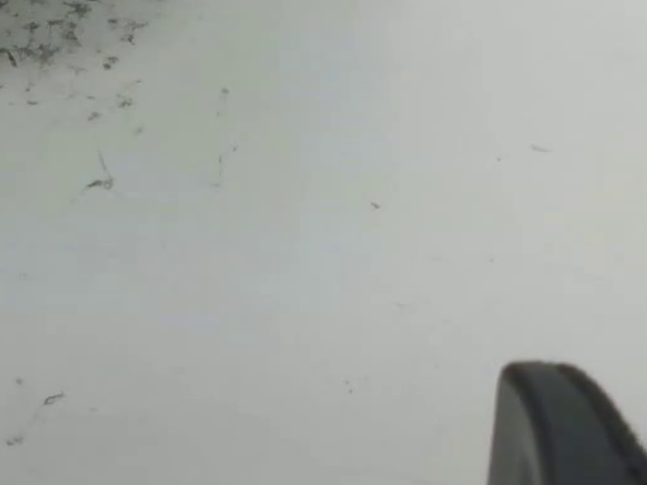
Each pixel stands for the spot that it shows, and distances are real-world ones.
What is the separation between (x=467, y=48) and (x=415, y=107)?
3.4 centimetres

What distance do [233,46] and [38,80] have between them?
0.06 metres

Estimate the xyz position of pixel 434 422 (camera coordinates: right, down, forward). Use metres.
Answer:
(0.024, 0.040, 0.264)

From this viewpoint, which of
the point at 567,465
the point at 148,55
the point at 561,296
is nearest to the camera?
the point at 567,465

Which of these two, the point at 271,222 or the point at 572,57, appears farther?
the point at 572,57

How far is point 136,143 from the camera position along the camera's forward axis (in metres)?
0.32

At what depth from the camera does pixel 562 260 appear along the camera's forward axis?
11.89 inches

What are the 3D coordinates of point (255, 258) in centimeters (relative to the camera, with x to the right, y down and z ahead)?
(-1.7, 0.4, 29.3)

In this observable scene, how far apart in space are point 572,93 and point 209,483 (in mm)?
170

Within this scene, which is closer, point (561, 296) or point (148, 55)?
point (561, 296)

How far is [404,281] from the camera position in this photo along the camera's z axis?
0.29 m

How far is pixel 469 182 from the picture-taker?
31.9 cm

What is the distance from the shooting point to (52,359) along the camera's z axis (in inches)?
10.43

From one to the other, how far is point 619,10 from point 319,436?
193 mm

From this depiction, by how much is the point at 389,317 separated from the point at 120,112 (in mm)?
103

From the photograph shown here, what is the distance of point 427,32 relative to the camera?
364mm

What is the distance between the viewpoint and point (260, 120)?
330mm

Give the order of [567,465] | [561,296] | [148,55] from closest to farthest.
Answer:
[567,465], [561,296], [148,55]

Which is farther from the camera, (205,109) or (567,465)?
(205,109)

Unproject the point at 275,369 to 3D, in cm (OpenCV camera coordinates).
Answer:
(-1.1, 2.9, 27.0)

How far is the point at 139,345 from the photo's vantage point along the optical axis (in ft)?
0.89

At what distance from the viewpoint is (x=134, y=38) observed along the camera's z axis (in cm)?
35.1

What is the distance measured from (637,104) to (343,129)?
0.09 metres
